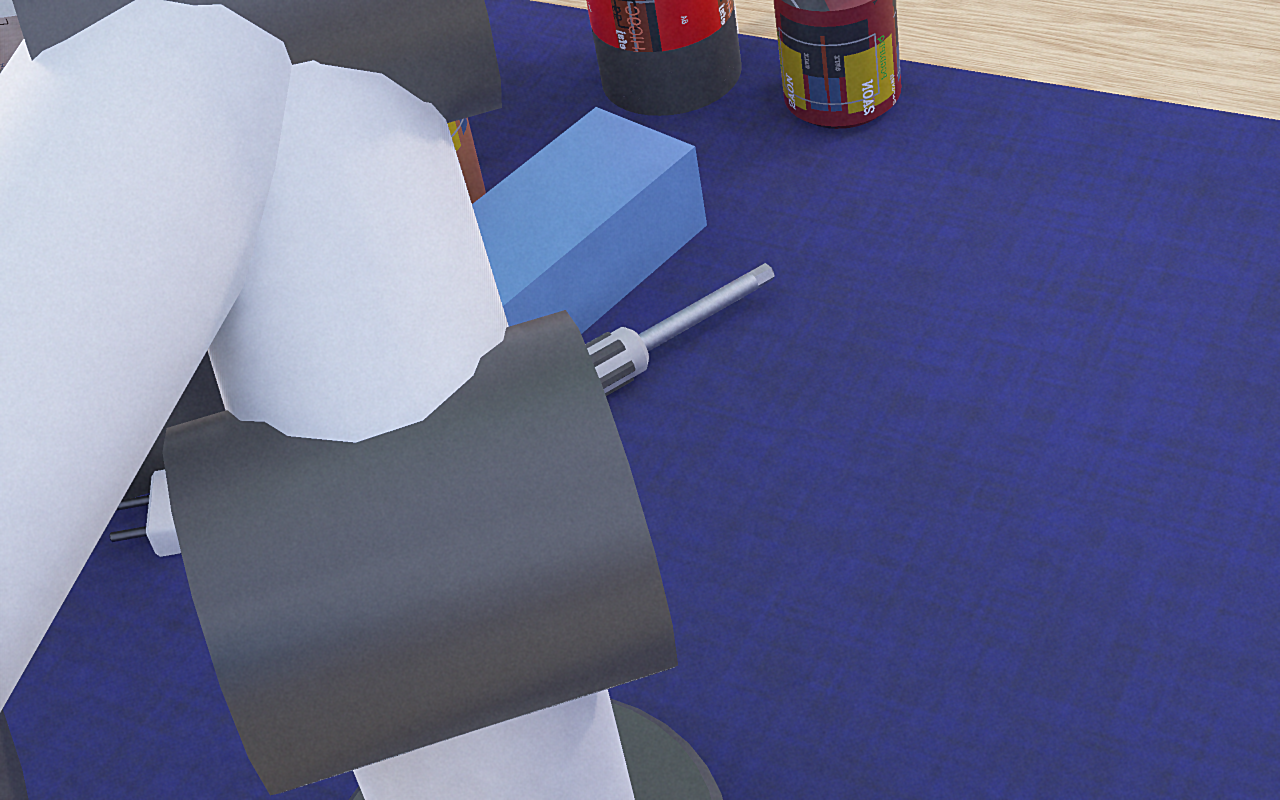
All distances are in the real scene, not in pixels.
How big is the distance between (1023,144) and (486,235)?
274 millimetres

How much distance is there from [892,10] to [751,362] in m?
0.21

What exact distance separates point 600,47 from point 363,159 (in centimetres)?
51.2

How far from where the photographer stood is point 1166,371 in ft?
2.77

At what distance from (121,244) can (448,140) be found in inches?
4.42

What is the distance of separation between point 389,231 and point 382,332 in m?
0.03

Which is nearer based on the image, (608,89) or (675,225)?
(675,225)

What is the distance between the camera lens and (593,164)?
930mm

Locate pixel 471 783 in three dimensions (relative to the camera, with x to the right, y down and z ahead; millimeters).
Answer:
(-49, 113, 577)

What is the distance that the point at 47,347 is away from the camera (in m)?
0.47

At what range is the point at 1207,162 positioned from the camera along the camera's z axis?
94.2 centimetres

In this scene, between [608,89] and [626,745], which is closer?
[626,745]

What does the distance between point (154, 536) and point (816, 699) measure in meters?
0.29

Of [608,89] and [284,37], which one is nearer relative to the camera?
[284,37]

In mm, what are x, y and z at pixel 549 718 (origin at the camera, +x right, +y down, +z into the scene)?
(-26, 93, 575)

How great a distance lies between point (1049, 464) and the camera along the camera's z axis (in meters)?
0.82

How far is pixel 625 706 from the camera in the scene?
714 millimetres

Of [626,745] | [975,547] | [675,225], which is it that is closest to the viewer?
[626,745]

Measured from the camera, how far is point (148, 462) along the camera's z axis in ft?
2.85

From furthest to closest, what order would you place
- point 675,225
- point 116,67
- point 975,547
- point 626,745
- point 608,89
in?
point 608,89, point 675,225, point 975,547, point 626,745, point 116,67

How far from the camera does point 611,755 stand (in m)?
0.62

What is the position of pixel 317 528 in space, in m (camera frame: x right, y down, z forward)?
(-0.084, 0.034, 0.514)

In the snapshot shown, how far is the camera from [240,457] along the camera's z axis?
1.732 ft
